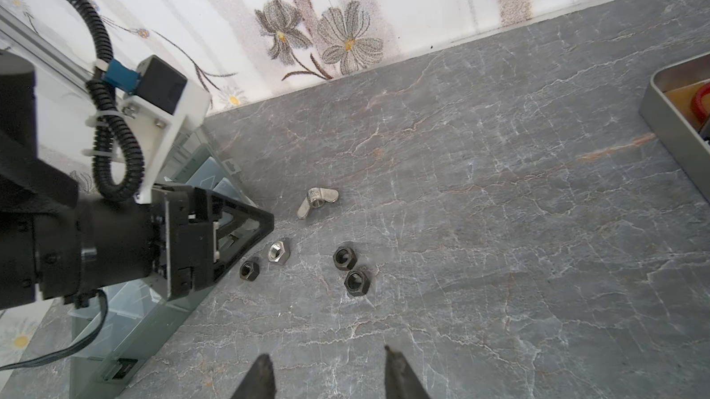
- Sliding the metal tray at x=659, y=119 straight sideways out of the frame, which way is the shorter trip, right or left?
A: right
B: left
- A
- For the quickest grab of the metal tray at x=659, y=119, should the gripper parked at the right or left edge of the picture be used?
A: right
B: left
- A
